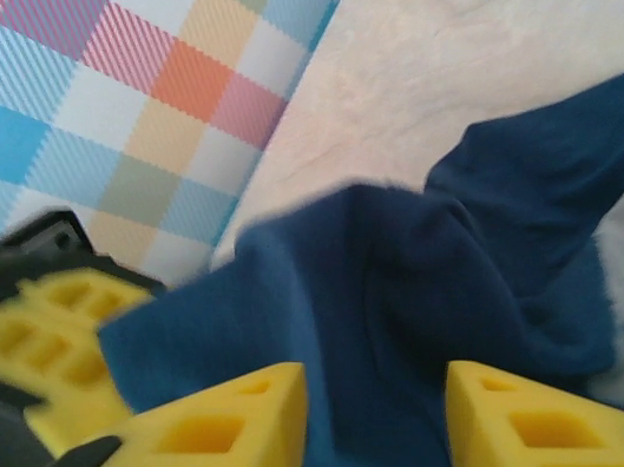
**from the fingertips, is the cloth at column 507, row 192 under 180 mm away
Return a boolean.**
false

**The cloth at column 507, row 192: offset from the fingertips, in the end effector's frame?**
92 mm right, 54 mm down, 219 mm forward

